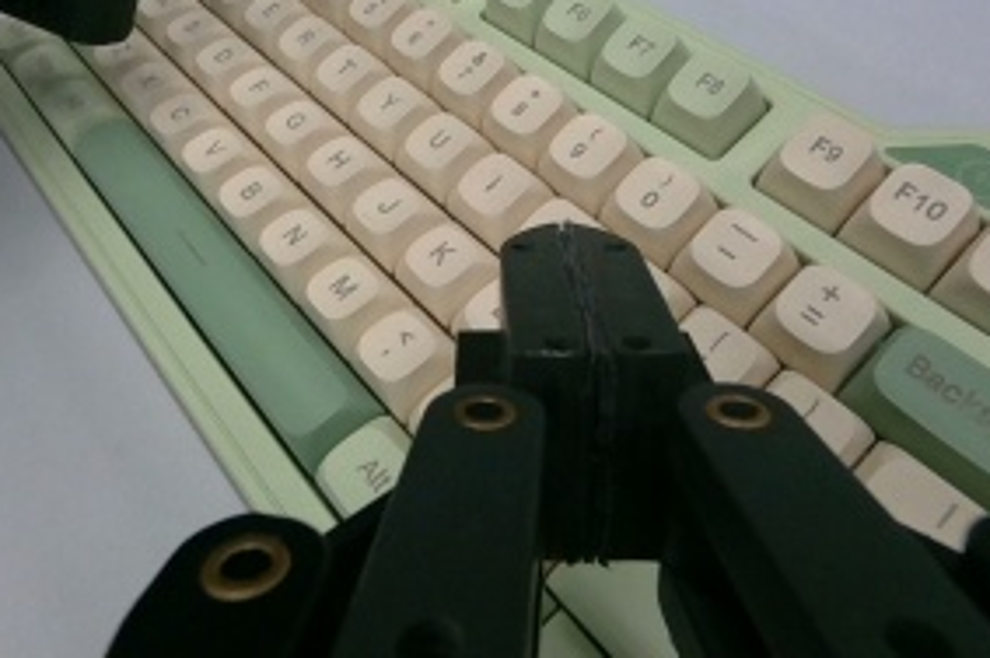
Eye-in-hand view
If I pad the canvas so the green space bar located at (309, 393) ends up centred, which side needs the extra padding, left or right?
left

If a grasp were aimed at the exact centre of this view, on which side of the gripper would the green space bar be, left or right?
left

